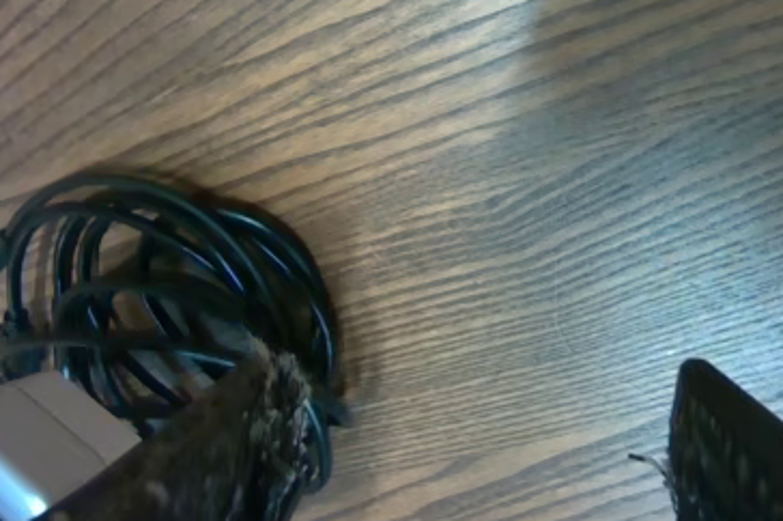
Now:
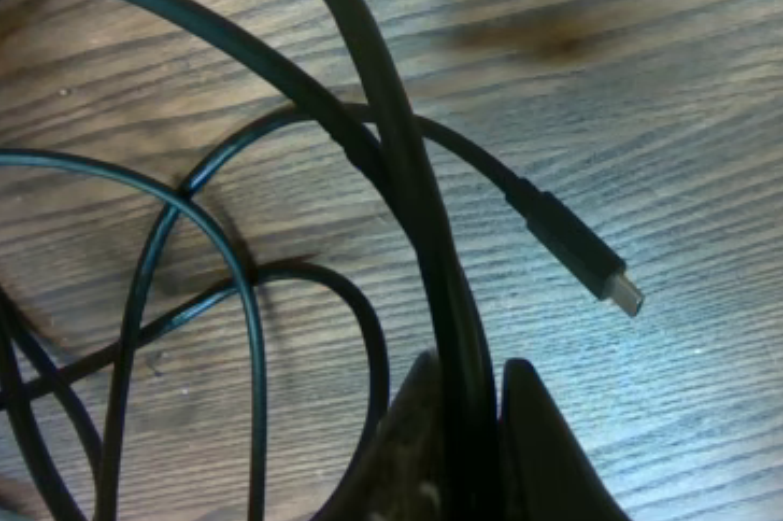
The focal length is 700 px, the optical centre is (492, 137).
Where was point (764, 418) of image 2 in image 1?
hidden
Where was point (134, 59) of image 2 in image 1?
[174, 146]
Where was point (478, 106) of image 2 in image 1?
[437, 157]
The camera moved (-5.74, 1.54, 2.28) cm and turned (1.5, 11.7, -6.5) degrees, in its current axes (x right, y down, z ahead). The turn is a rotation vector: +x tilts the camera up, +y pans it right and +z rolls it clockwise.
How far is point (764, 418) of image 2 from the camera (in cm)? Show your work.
Match in image 1: hidden, so can't triangulate
Estimated depth ≈ 20.8 cm
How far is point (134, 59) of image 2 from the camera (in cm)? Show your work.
Match in image 1: (174, 146)
Lens distortion: small
Corrected for the turn = (174, 146) rotated by (-1.5, -11.7, 6.5) degrees = (-19, 117)
Parallax in x = -19 - 134 = -153 px
Pixels from centre = -19 - 492 = -511 px
Depth = (focal length * move right - pixels from centre * move ahead) / parallax = (700 * (-5.74) - (-511) * 2.28) / (-153) = (-4018 - (-1165.08)) / (-153) = -2852.92 / (-153) = 18.6 cm
